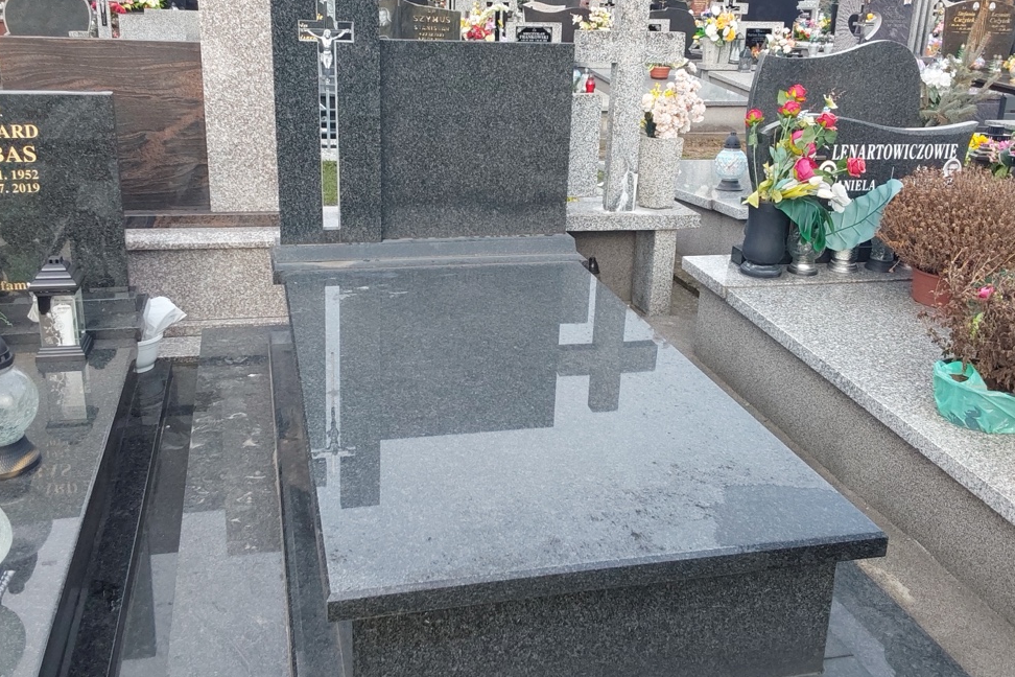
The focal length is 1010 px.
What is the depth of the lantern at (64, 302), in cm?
290.6
